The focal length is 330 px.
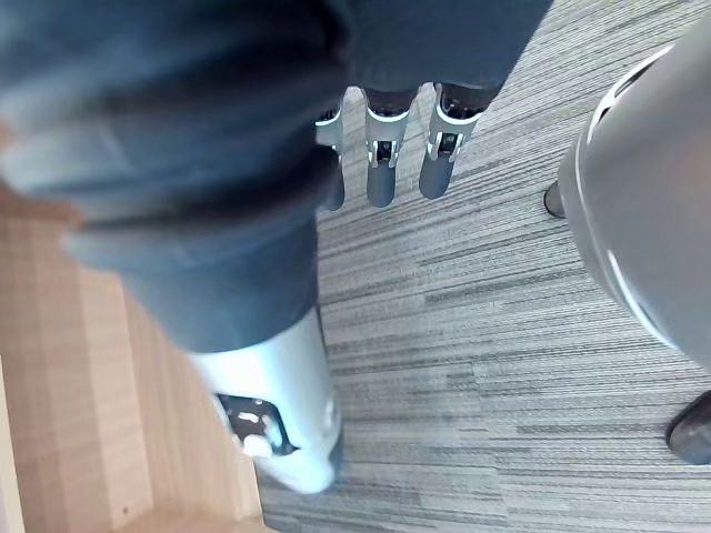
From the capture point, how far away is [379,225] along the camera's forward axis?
69.1cm

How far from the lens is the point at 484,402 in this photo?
0.592 m

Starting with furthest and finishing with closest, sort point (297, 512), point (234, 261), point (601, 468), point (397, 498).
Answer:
point (297, 512) → point (397, 498) → point (601, 468) → point (234, 261)

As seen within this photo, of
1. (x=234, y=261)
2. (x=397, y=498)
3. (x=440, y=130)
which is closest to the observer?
(x=234, y=261)

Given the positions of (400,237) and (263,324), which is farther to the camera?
(400,237)

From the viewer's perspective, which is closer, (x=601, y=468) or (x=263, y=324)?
(x=263, y=324)

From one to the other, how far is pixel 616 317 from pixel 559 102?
13.46 inches

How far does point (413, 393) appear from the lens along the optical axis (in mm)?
658

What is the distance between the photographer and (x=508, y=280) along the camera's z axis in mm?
571

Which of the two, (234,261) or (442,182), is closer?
(234,261)

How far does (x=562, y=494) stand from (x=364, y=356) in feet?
1.291

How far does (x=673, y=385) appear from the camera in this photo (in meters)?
0.465

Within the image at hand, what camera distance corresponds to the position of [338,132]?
143mm

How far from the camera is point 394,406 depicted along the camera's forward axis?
2.223 feet

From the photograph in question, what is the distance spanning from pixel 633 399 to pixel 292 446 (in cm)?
61.3

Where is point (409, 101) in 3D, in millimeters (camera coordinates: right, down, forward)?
(24, -64, 122)

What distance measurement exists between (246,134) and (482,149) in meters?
0.634

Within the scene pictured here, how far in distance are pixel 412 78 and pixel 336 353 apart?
704 mm

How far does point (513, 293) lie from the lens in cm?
56.7

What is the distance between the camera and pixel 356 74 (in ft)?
0.229

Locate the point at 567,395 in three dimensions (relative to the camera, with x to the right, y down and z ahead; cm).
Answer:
(35.2, 18.2, 53.0)

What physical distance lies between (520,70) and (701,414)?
22.38 inches

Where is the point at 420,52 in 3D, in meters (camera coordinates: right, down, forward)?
(0.016, -0.045, 0.068)
